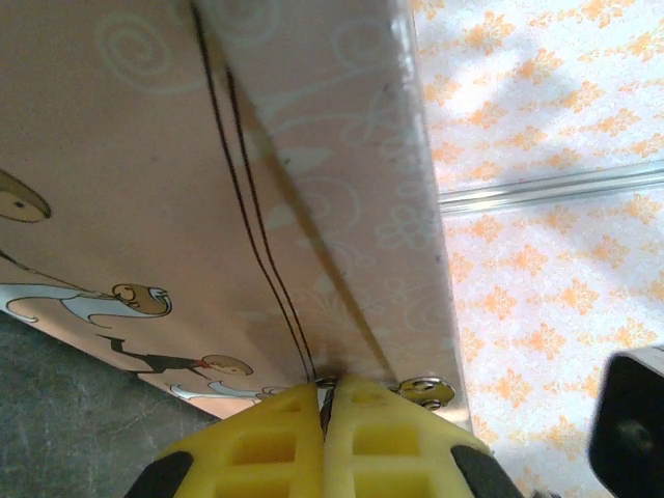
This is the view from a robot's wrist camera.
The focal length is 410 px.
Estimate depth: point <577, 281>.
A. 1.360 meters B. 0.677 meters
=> B.
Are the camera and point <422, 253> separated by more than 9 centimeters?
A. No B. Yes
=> A.
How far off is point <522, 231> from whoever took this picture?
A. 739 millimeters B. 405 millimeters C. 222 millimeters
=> A.
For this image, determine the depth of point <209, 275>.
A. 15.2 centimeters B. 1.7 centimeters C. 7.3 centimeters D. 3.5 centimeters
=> C.
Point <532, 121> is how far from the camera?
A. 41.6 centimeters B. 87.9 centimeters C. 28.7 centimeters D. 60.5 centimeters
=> D.
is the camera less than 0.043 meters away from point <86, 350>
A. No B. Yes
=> A.
